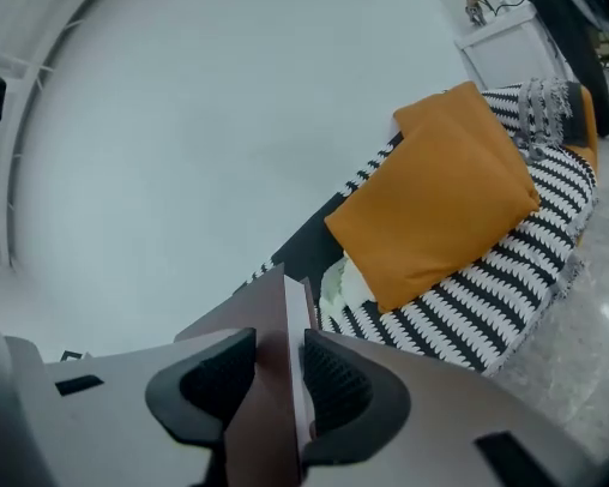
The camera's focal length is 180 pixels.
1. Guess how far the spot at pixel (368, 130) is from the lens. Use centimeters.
72 centimeters
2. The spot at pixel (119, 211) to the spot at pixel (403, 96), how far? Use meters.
1.57 meters
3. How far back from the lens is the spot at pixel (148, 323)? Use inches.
36 inches
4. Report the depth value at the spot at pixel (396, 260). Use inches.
19 inches
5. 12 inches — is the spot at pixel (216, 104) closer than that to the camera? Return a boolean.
false
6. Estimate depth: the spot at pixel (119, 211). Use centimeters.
67 centimeters
